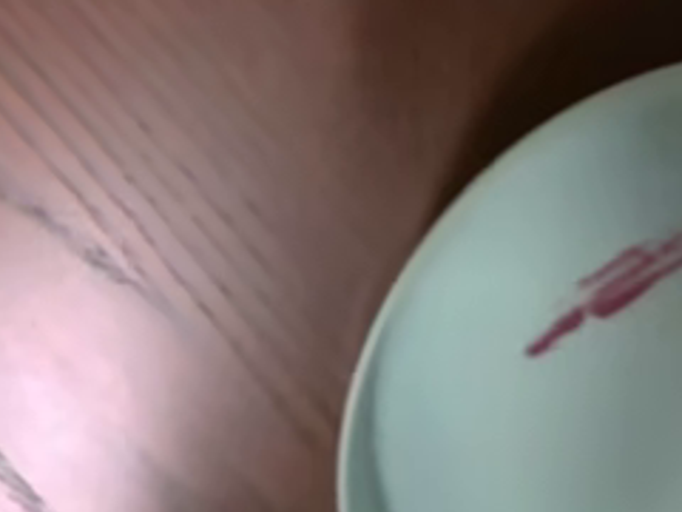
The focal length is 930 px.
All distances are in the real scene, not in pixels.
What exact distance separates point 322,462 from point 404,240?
0.07m

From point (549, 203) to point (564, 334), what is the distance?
0.117 ft

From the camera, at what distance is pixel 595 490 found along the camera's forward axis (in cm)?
24.9

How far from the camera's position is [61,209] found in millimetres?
247

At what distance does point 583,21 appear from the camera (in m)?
0.24

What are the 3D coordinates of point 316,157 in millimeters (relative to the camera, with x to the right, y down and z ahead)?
(-7, -26, 245)

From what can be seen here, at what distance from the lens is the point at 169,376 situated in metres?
0.26

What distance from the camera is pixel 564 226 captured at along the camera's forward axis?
0.22 metres

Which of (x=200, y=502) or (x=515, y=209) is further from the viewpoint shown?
(x=200, y=502)

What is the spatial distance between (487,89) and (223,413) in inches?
4.52

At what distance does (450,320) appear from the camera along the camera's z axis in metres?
0.22

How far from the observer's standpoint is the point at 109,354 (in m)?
0.26

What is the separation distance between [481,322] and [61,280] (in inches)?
4.47

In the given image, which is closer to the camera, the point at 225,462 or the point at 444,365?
the point at 444,365

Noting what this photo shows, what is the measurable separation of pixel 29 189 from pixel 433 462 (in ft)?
0.42

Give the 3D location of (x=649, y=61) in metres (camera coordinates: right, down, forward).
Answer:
(0.081, -0.051, 0.241)

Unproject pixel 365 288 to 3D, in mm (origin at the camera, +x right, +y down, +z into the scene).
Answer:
(6, 8, 255)

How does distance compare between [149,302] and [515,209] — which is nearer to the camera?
[515,209]

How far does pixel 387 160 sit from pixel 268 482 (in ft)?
0.32

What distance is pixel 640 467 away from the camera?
0.818ft

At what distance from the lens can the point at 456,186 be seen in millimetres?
248
